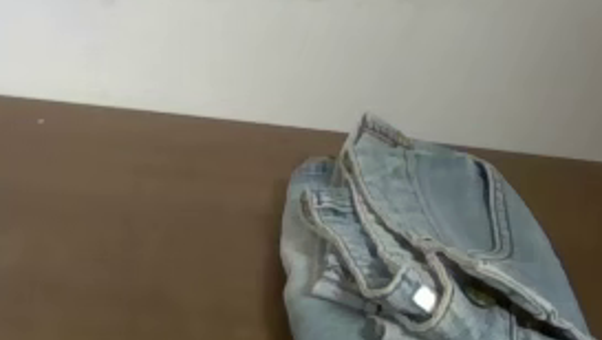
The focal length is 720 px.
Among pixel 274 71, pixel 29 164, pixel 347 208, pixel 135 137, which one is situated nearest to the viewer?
pixel 347 208

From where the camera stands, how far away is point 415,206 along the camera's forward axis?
0.441m

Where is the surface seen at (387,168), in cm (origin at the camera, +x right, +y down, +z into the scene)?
(5.2, 0.0, 46.0)

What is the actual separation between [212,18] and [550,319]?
35.4cm

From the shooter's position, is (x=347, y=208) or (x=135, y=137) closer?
(x=347, y=208)

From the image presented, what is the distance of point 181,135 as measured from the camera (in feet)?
1.920

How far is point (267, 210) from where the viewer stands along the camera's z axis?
49.7cm

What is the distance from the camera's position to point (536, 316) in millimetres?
378

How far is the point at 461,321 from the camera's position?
358mm

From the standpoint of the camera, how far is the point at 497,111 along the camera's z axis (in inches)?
25.74

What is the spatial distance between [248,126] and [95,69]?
5.48 inches

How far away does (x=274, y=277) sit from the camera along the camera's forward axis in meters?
0.429

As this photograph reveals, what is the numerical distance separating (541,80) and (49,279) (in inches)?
17.78

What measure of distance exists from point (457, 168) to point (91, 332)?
0.860 feet

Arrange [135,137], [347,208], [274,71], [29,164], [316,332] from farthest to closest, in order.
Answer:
1. [274,71]
2. [135,137]
3. [29,164]
4. [347,208]
5. [316,332]

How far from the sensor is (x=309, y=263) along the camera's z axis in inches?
15.83

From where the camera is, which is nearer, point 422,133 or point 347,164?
point 347,164

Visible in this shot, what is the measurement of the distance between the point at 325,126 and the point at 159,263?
0.871 feet

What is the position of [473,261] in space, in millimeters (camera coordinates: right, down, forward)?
(89, 49, 389)

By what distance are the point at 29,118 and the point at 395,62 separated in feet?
1.015

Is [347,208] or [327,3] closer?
[347,208]

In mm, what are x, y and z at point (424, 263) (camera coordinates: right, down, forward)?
(64, 50, 389)

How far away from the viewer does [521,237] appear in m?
0.448
